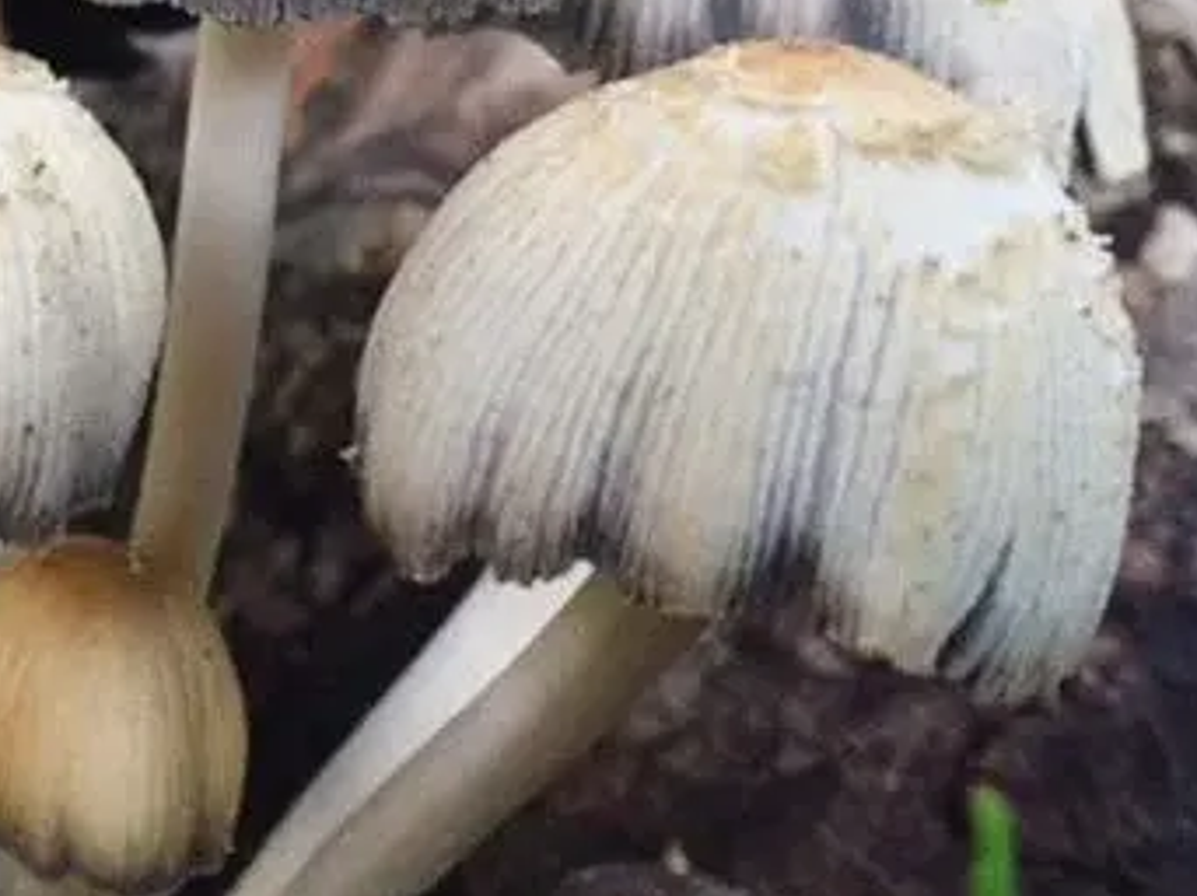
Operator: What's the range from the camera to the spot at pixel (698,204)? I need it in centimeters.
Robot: 16.0cm.
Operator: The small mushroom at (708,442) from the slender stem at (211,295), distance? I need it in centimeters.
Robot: 3.3cm.
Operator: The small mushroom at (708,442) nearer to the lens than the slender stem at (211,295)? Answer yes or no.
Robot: Yes.
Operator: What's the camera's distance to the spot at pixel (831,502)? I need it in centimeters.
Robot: 15.8cm.
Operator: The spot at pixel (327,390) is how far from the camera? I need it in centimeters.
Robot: 21.9cm.
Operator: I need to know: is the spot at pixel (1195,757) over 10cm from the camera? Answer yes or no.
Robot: Yes.
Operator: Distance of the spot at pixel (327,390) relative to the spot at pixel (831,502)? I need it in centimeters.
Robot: 6.3cm.
